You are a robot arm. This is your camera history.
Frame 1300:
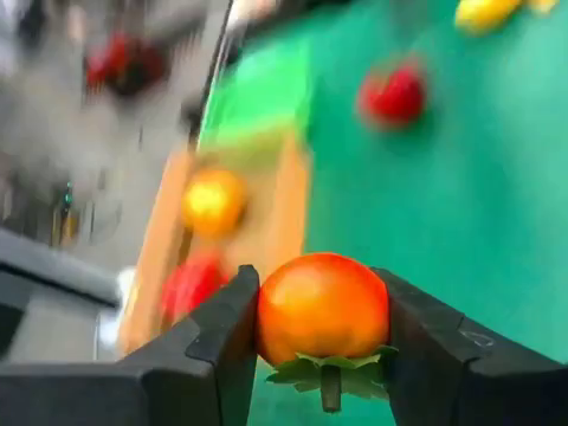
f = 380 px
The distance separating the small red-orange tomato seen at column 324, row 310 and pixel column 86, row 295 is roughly 1.86 m.
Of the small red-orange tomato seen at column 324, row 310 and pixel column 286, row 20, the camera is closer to the small red-orange tomato seen at column 324, row 310.
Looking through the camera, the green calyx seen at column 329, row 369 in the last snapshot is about 0.08 m away.
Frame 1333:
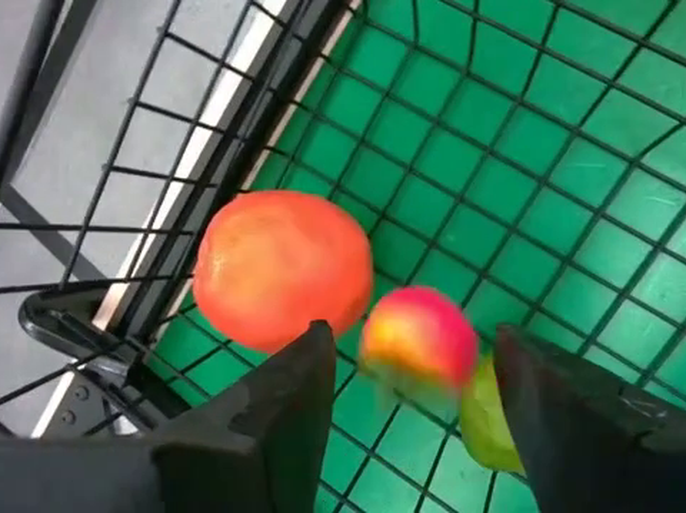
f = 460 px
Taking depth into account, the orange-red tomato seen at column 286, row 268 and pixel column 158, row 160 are 0.99 m apart.
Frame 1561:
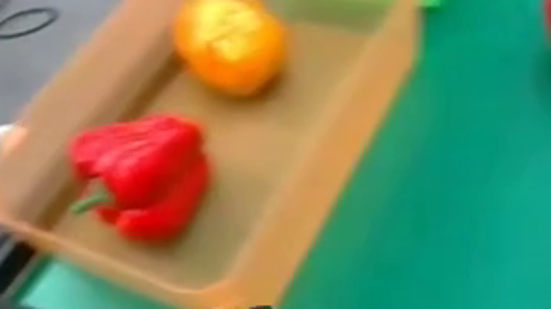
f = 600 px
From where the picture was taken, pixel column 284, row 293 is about 0.33 m away.
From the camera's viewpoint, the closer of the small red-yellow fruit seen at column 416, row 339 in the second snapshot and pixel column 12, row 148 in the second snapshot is the small red-yellow fruit seen at column 416, row 339 in the second snapshot.
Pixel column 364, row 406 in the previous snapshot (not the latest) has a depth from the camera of 0.24 m.
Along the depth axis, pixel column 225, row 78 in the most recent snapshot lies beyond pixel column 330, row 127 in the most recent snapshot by 0.09 m.
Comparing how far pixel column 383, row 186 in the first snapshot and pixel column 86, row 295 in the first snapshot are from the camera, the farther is pixel column 86, row 295 in the first snapshot.
